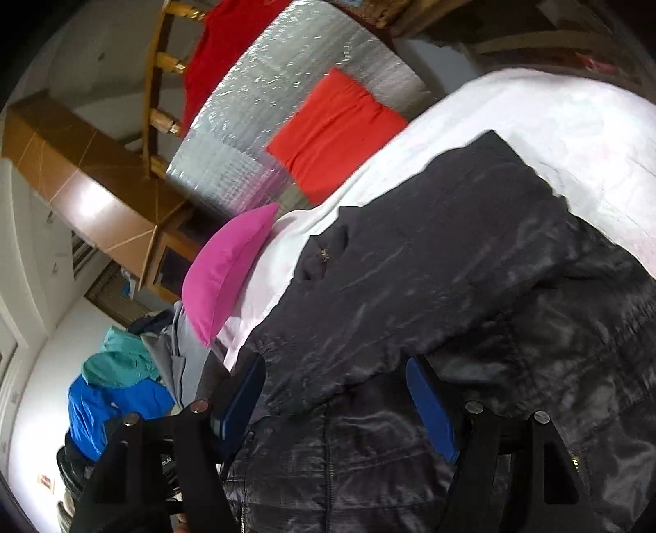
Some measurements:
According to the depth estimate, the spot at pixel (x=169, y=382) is 671 millimeters from the camera.
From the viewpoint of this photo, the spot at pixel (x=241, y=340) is 633 millimeters away.
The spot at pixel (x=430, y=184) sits 243 millimeters from the camera.
